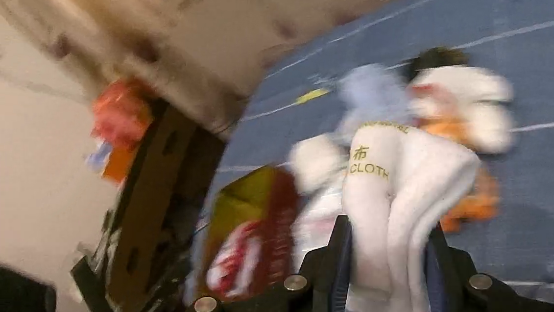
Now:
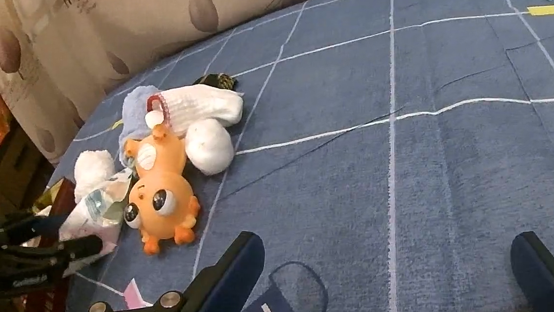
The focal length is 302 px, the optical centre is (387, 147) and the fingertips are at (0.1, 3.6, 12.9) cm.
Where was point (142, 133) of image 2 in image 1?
[397, 116]
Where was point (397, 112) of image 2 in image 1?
out of view
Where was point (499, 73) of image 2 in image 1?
out of view
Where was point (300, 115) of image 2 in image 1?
[552, 95]
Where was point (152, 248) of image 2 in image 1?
[451, 228]
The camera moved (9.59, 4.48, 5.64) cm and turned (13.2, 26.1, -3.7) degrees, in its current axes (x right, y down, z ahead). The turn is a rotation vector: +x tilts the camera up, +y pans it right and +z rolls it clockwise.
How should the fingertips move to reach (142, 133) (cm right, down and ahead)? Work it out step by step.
In image 1: (397, 116)
Lens distortion: too large to triangulate
Estimated depth ≈ 20.1 cm
Right of the camera ≈ -21.5 cm
Down from the camera ≈ -1.3 cm
From the fingertips = (right, down, depth) − fingertips = (-21.5, -1.3, 20.1) − (0.1, 3.6, 12.9) = (-21.6, -4.9, 7.2) cm
Is that point where the fingertips would close? no
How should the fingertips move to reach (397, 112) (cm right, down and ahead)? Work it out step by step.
In image 1: out of view, so can't triangulate
Estimated depth ≈ 19.3 cm
Right of the camera = (x − centre x) × depth ÷ focal length = (397 − 387) × 19.3 ÷ 302 = 0.6 cm
Down from the camera = (y − centre y) × depth ÷ focal length = (112 − 147) × 19.3 ÷ 302 = -2.2 cm
From the fingertips = (right, down, depth) − fingertips = (0.6, -2.2, 19.3) − (0.1, 3.6, 12.9) = (0.5, -5.8, 6.4) cm
Is that point where the fingertips would close? no
